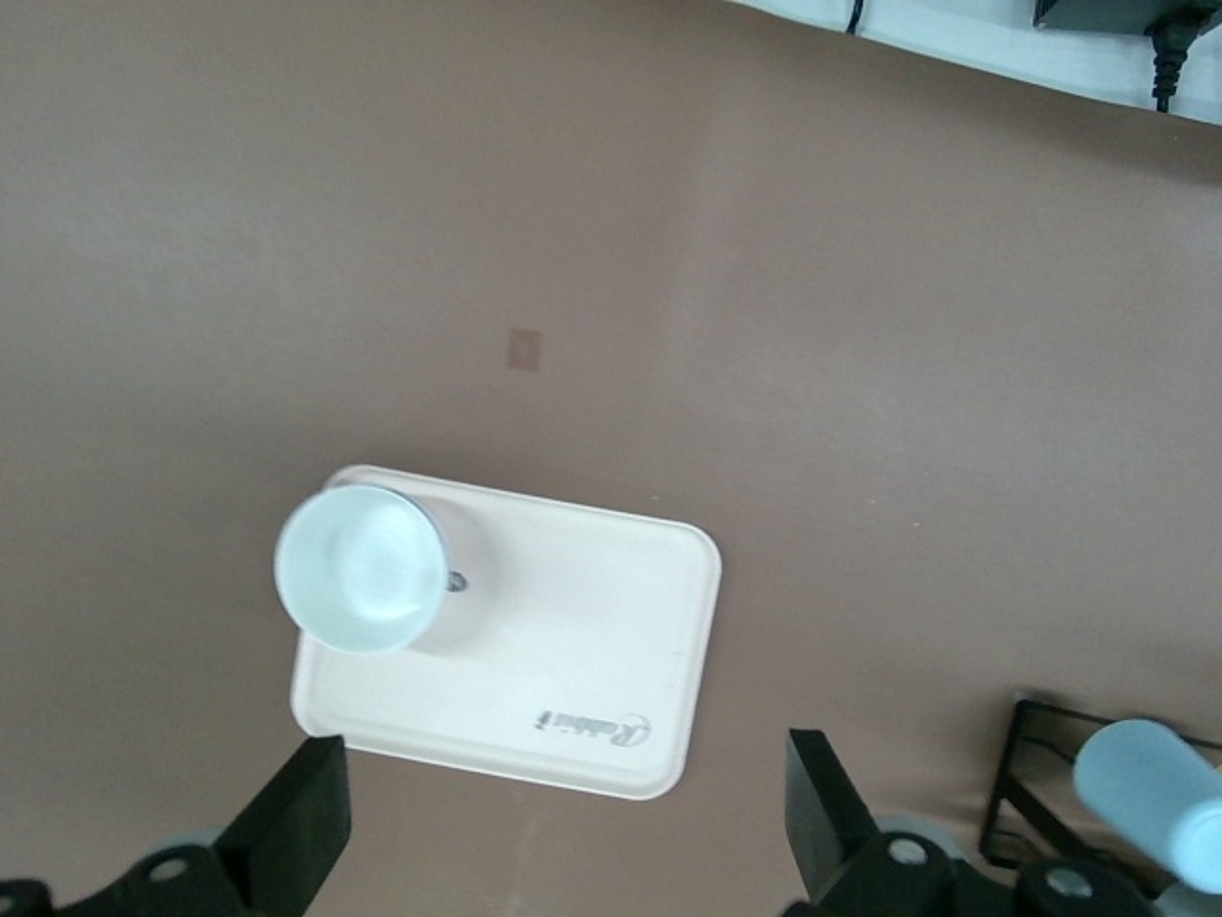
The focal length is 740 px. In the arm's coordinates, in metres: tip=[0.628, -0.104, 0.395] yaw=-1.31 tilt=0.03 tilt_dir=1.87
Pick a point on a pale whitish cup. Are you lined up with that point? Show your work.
Pale whitish cup: pixel (365, 566)
Where the gripper would land: (617, 502)
Error right in the image ≈ -0.189 m
Error up in the image ≈ -0.044 m
Image right, in the arm's axes = (cos(yaw), sin(yaw)) = (cos(-1.31), sin(-1.31)) = (0.258, -0.966)
Image up, in the arm's axes = (-sin(yaw), cos(yaw)) = (0.966, 0.258)
Move = error right × image right + error up × image up = -0.189 × (0.258, -0.966) + (-0.044) × (0.966, 0.258) = (-0.091, 0.171) m
Target = tip + move = (0.628, -0.104) + (-0.091, 0.171) = (0.537, 0.067) m
Length of the move = √((-0.091)² + 0.171²) = 0.194 m
Lined up (within 0.02 m)? 0.194 ≥ 0.02, so no
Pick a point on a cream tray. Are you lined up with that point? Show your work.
Cream tray: pixel (575, 669)
Where the gripper would land: (617, 502)
Error right in the image ≈ -0.035 m
Error up in the image ≈ -0.129 m
Image right, in the arm's axes = (cos(yaw), sin(yaw)) = (cos(-1.31), sin(-1.31)) = (0.258, -0.966)
Image up, in the arm's axes = (-sin(yaw), cos(yaw)) = (0.966, 0.258)
Move = error right × image right + error up × image up = -0.035 × (0.258, -0.966) + (-0.129) × (0.966, 0.258) = (-0.134, 0.001) m
Target = tip + move = (0.628, -0.104) + (-0.134, 0.001) = (0.494, -0.103) m
Length of the move = √((-0.134)² + 0.001²) = 0.134 m
Lined up (within 0.02 m)? 0.134 ≥ 0.02, so no
